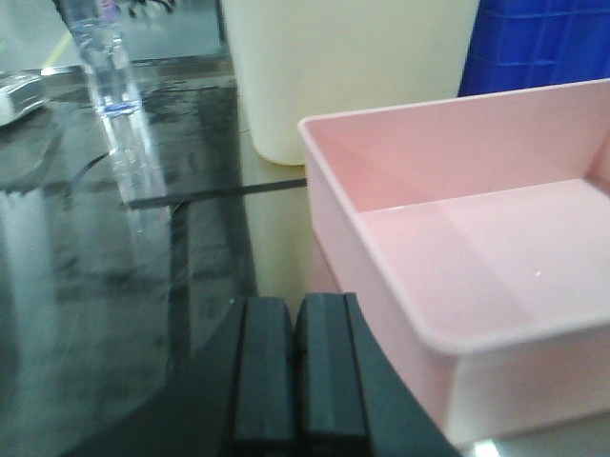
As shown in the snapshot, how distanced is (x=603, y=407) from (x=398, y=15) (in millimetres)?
340

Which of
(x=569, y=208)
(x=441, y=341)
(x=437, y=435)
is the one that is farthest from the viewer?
(x=569, y=208)

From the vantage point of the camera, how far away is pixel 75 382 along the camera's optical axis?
0.30 m

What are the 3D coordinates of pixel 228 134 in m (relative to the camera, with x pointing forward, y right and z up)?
(0.599, -0.085, 0.095)

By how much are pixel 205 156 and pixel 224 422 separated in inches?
19.77

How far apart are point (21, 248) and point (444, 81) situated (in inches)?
17.13

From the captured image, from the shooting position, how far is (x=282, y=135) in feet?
1.59

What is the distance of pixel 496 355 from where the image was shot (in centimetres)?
20.5

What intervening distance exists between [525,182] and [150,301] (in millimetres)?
358

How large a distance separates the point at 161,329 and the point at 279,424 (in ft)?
0.94

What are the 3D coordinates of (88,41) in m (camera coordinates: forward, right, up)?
(0.572, -0.251, 0.204)

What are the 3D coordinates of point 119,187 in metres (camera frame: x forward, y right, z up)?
(0.503, -0.187, 0.024)

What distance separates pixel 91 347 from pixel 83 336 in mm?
13

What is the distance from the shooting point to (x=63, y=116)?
0.67 m

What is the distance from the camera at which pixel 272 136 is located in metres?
0.49

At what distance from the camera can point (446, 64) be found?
470 millimetres

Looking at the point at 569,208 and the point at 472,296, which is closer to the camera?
the point at 472,296

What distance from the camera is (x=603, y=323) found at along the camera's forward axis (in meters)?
0.21

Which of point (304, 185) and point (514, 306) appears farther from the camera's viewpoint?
point (304, 185)

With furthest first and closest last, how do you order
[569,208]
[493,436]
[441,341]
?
[569,208], [493,436], [441,341]

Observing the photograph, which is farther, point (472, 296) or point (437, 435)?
point (472, 296)

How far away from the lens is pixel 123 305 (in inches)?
14.08

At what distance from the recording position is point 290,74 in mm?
442
